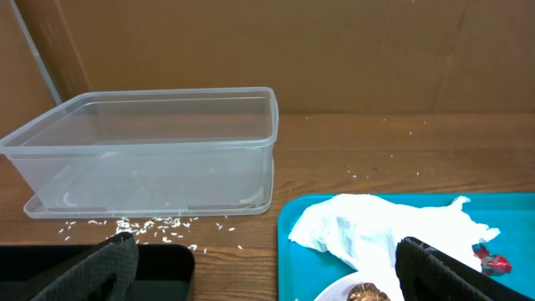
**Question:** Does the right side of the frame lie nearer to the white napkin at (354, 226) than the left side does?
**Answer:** yes

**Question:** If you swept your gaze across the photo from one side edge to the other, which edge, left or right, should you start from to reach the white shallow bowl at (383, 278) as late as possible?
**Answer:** left

